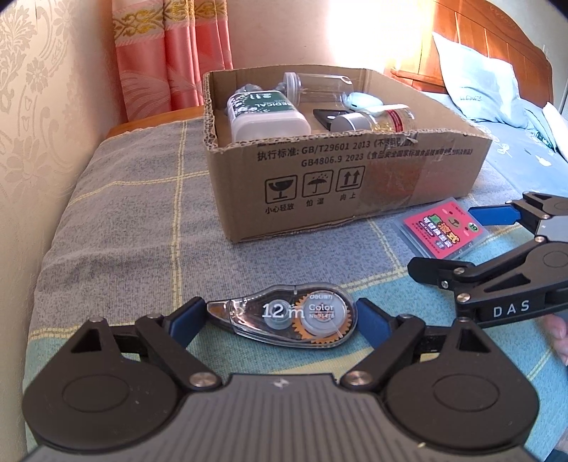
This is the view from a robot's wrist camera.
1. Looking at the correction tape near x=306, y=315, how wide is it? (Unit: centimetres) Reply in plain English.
3.3 centimetres wide.
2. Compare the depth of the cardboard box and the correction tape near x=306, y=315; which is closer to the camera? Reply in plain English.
The correction tape is the nearer one.
